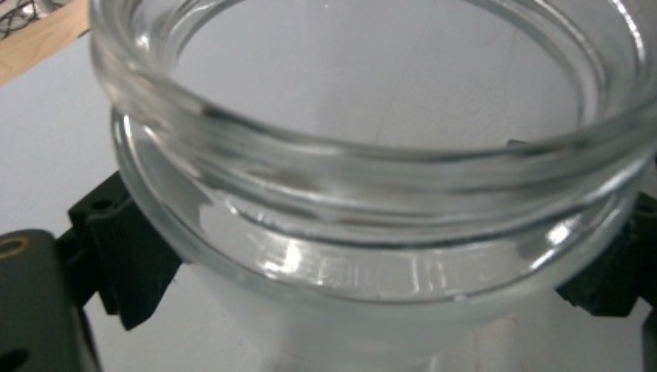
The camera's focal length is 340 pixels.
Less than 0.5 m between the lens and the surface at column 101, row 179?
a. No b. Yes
b
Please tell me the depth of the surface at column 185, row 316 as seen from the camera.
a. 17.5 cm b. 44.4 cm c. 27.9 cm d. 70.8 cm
a
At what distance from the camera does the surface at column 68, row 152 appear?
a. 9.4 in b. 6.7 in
a
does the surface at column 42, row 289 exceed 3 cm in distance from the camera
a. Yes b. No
a
